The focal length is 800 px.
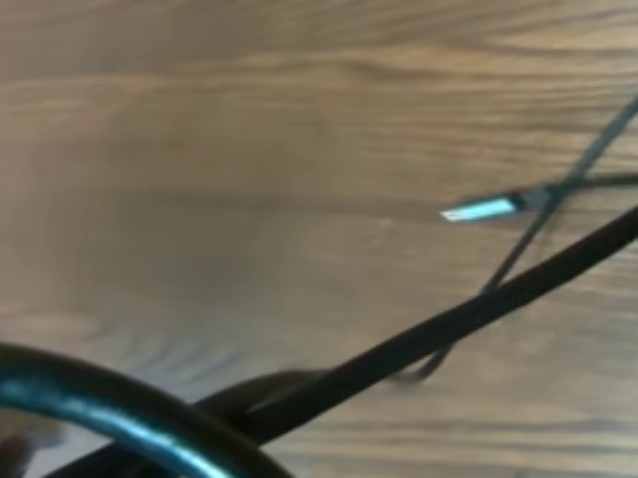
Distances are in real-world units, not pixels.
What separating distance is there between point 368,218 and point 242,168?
0.091 meters

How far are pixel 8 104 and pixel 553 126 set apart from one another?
0.426 m

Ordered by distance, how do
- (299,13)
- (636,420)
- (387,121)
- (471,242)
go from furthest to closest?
(299,13) > (387,121) > (471,242) > (636,420)

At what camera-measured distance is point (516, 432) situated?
35.9cm

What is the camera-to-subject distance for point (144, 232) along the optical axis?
0.527m

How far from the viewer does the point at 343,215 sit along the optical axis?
41.3 cm

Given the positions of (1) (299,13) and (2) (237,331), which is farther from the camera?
(2) (237,331)

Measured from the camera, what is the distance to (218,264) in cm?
48.4

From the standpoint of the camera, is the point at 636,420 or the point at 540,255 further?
the point at 540,255

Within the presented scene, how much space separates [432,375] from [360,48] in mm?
163

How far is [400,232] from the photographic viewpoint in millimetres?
391

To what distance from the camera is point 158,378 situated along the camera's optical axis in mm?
539

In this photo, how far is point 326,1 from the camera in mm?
404

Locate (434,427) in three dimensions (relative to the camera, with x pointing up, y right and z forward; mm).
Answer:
(-93, 58, 392)

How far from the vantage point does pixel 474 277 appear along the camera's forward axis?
1.196ft

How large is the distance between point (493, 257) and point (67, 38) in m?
0.339

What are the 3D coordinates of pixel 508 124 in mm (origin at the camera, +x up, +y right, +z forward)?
(50, 83, 342)

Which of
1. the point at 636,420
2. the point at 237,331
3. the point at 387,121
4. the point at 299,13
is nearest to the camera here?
the point at 636,420

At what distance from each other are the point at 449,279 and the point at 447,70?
9.6 cm

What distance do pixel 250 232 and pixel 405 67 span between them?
0.139 metres

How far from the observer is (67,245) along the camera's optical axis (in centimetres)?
58.7

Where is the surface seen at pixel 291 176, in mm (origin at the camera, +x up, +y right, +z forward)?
(33, -12, 434)

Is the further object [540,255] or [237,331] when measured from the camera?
[237,331]
